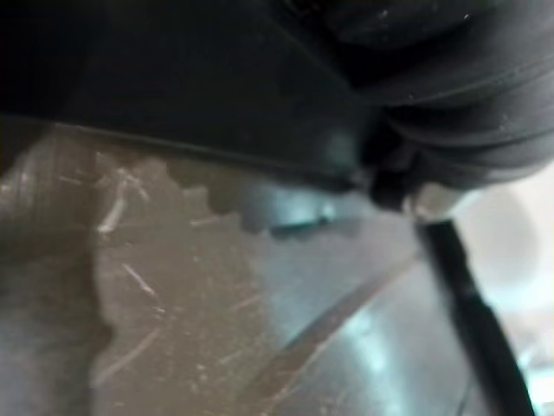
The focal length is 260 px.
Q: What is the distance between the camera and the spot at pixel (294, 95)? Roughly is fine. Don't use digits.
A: sixty-three millimetres
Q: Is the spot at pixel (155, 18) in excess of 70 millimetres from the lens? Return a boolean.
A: false
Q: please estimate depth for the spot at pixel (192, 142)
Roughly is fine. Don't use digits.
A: sixty-five millimetres
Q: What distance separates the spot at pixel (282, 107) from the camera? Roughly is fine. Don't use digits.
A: sixty-six millimetres
